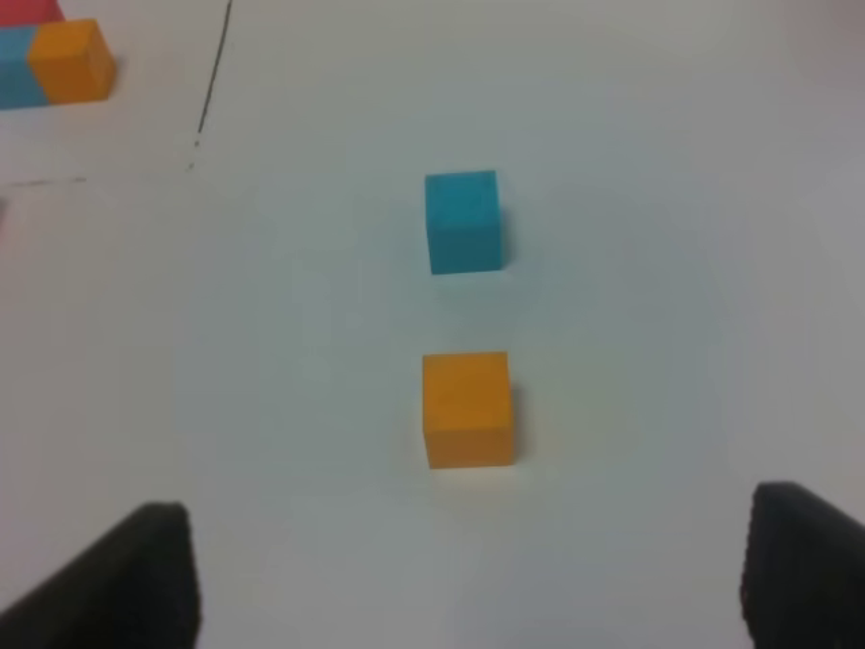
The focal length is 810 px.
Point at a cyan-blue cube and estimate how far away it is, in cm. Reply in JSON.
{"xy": [462, 221], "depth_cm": 43.3}
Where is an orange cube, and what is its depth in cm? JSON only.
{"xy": [469, 410], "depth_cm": 36.4}
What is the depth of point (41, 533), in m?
0.38
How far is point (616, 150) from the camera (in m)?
0.52
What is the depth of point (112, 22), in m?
0.65
